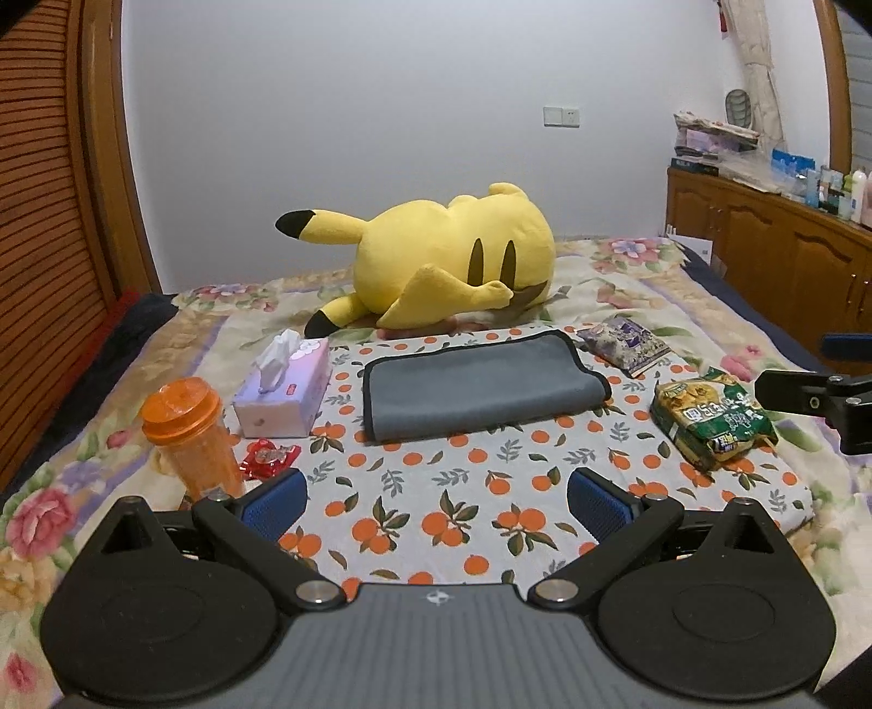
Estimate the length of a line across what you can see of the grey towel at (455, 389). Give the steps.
Real span: about 30.5 cm
Endpoints: (363, 405), (585, 368)
Span in pixels = sqrt((585 - 363)^2 + (405 - 368)^2) = 225 px
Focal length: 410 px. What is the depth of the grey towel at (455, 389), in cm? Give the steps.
Depth = focal length * real span / span in pixels = 410 * 30.5 / 225 = 55.6 cm
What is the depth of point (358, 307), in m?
0.78
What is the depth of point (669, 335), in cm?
65.7
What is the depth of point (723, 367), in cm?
57.1
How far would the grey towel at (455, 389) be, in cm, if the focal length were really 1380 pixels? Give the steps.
Depth = focal length * real span / span in pixels = 1380 * 30.5 / 225 = 187.1 cm
